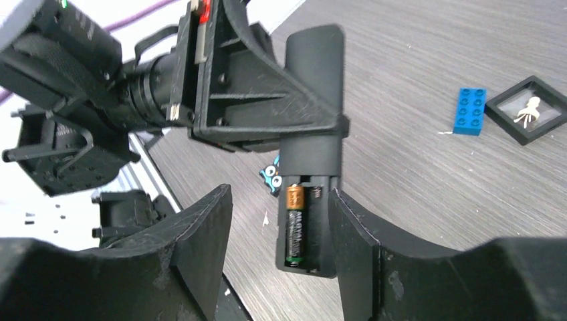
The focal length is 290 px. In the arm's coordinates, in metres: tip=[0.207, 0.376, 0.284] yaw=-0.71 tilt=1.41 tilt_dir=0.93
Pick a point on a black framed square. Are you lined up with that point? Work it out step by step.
Black framed square: at (529, 109)
Where the gripper would land if lowered vertically: (290, 205)
Offset right in the image ~ 0.238 m
Offset up in the image ~ 0.179 m
Image right, in the arm's axes = (cos(yaw), sin(yaw)) = (cos(-0.71), sin(-0.71)) = (0.758, -0.652)
Image up, in the arm's axes = (-sin(yaw), cos(yaw)) = (0.652, 0.758)
Move = offset right * image right + offset up * image up = 0.238 * (0.758, -0.652) + 0.179 * (0.652, 0.758) = (0.297, -0.019) m
New position = tip + move = (0.207, 0.376) + (0.297, -0.019) = (0.504, 0.357) m
Length of the move = sqrt(0.297**2 + (-0.019)**2) = 0.298 m
Lined up (within 0.02 m)? 0.298 >= 0.02, so no
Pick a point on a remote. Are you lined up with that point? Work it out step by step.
Remote: at (311, 87)
Where the gripper would land if lowered vertically: (290, 205)
Offset right in the image ~ 0.021 m
Offset up in the image ~ 0.064 m
Image right, in the arm's axes = (cos(yaw), sin(yaw)) = (cos(-0.71), sin(-0.71)) = (0.758, -0.652)
Image up, in the arm's axes = (-sin(yaw), cos(yaw)) = (0.652, 0.758)
Move = offset right * image right + offset up * image up = 0.021 * (0.758, -0.652) + 0.064 * (0.652, 0.758) = (0.058, 0.035) m
New position = tip + move = (0.207, 0.376) + (0.058, 0.035) = (0.265, 0.411) m
Length of the move = sqrt(0.058**2 + 0.035**2) = 0.068 m
Lined up (within 0.02 m)? 0.068 >= 0.02, so no
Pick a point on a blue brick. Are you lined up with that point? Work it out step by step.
Blue brick: at (469, 111)
Where the gripper would land if lowered vertically: (290, 205)
Offset right in the image ~ 0.173 m
Offset up in the image ~ 0.191 m
Image right, in the arm's axes = (cos(yaw), sin(yaw)) = (cos(-0.71), sin(-0.71)) = (0.758, -0.652)
Image up, in the arm's axes = (-sin(yaw), cos(yaw)) = (0.652, 0.758)
Move = offset right * image right + offset up * image up = 0.173 * (0.758, -0.652) + 0.191 * (0.652, 0.758) = (0.256, 0.032) m
New position = tip + move = (0.207, 0.376) + (0.256, 0.032) = (0.463, 0.408) m
Length of the move = sqrt(0.256**2 + 0.032**2) = 0.258 m
Lined up (within 0.02 m)? 0.258 >= 0.02, so no
